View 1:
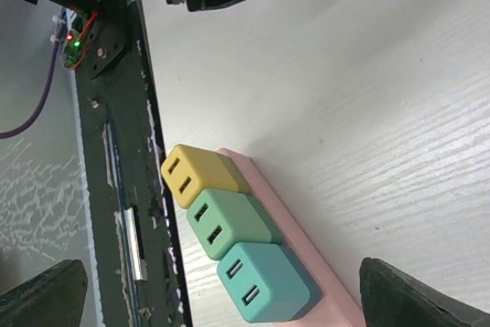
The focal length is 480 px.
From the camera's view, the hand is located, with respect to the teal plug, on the left.
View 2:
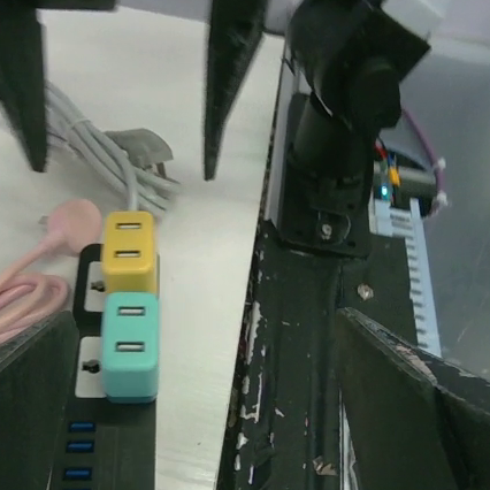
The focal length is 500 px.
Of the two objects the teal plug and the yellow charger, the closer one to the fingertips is the teal plug.
